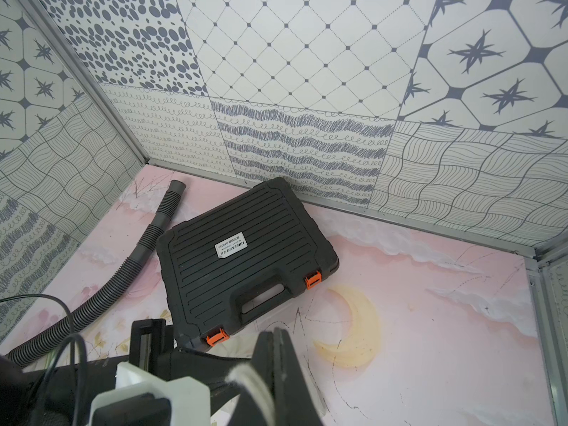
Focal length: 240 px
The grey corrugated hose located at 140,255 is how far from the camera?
Estimated at 60.1cm.
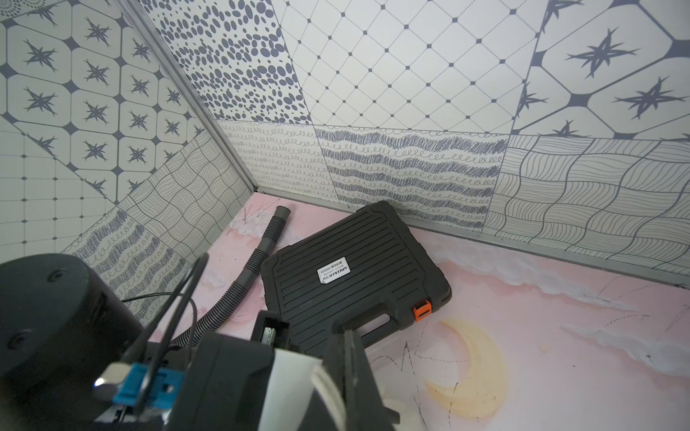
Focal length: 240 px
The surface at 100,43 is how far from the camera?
Estimated at 53.5cm.
